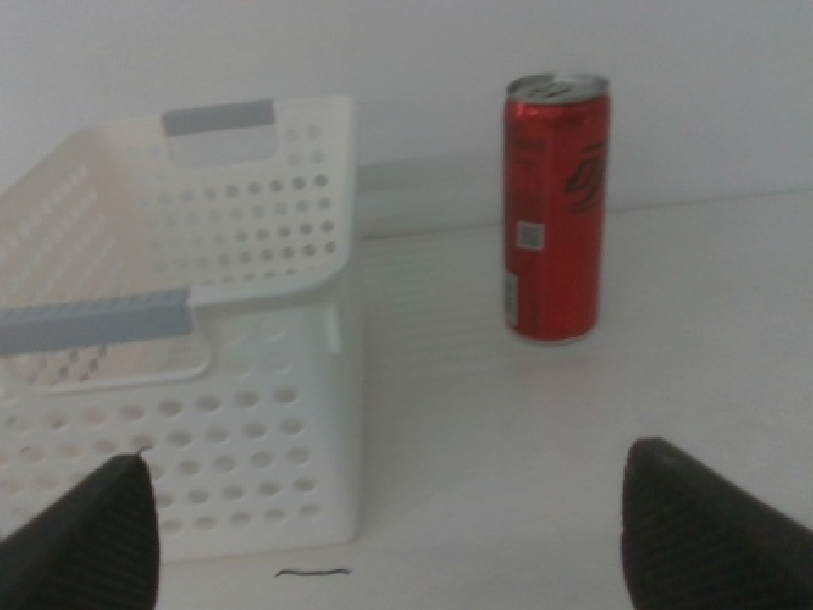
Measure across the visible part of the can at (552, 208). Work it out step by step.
Physical size ≈ 5.3 cm
Endpoints: (503, 208), (603, 208)
Size in pixels = 603 − 503 = 100 px
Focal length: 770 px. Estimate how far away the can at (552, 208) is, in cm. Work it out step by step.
Distance = focal length × physical size ÷ size in pixels = 770 × 5.3 ÷ 100 = 40.8 cm
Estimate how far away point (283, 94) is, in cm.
57.8
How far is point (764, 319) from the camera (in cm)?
46.7
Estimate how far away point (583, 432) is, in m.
0.40
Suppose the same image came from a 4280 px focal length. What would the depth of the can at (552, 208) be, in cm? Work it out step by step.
Distance = focal length × physical size ÷ size in pixels = 4280 × 5.3 ÷ 100 = 226.8 cm
